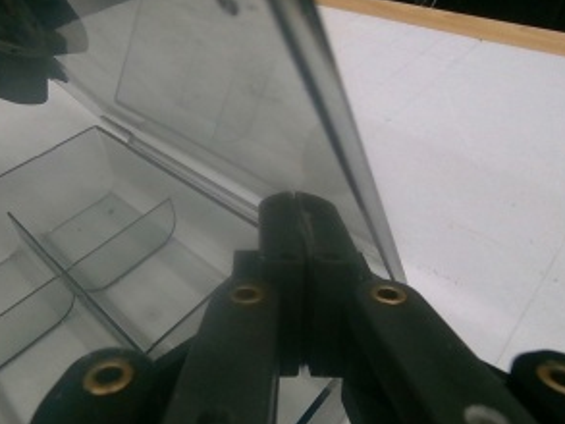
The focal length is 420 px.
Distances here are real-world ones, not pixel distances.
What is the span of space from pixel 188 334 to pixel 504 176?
19.0cm

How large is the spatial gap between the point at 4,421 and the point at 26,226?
0.105 metres

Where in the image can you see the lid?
(180, 72)

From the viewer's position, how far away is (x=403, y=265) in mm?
200

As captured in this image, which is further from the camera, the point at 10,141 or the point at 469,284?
the point at 10,141

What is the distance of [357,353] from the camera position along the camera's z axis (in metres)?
0.070

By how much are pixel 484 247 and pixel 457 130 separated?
101mm

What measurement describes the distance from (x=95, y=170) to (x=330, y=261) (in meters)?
0.196

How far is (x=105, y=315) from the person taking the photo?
0.184m

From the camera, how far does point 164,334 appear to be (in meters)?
0.174

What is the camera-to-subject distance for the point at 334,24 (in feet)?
1.367

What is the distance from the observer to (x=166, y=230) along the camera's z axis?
222 millimetres

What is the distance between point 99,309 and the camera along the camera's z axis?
0.187 metres

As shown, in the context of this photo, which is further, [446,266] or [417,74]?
[417,74]

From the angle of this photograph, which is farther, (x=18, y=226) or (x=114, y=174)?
(x=114, y=174)

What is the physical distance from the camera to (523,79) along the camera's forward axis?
31.7 cm

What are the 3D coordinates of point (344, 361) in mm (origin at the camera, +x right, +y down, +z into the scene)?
(11, 27, 75)

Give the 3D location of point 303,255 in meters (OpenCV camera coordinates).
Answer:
(0.004, 0.008, 0.081)
